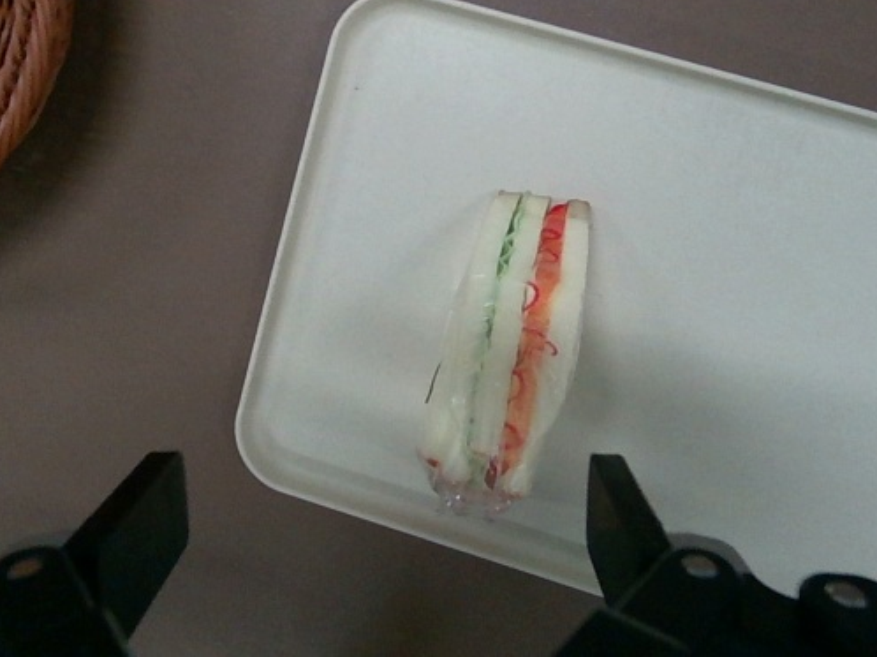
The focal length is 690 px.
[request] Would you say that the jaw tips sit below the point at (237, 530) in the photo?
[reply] No
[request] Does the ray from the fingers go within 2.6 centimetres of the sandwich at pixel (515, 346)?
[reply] No
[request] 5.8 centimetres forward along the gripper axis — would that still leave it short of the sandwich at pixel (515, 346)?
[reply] Yes
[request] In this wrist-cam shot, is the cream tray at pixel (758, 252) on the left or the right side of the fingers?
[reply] Right
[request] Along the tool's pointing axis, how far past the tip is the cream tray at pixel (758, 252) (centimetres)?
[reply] 17.2 centimetres
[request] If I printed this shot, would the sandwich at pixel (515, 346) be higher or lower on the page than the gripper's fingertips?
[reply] Higher
